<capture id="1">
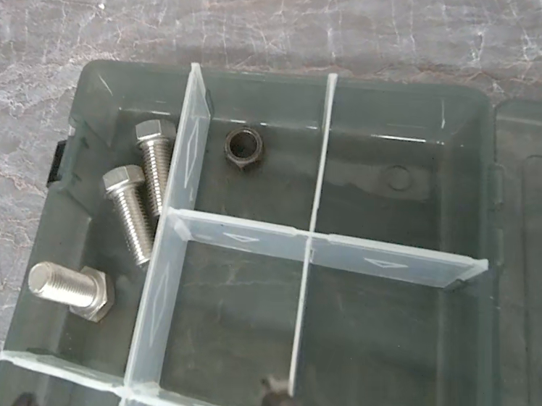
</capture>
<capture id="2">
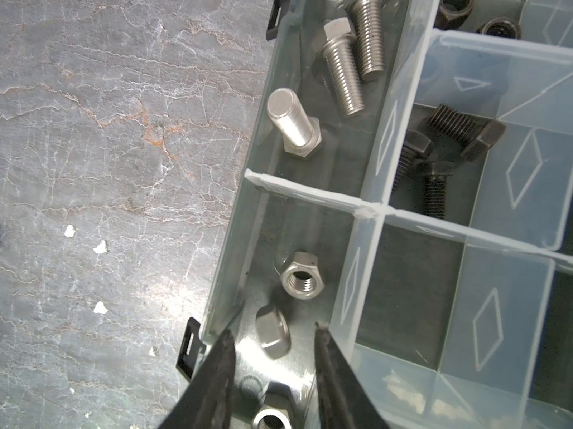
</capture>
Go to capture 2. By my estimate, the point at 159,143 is 171 mm from the camera.
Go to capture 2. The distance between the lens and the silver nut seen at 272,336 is 152 mm.
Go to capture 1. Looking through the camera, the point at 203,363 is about 251 mm away.
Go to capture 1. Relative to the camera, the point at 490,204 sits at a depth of 227 mm.
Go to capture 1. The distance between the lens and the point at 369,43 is 299 mm.
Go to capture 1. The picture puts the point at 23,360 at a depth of 199 mm.
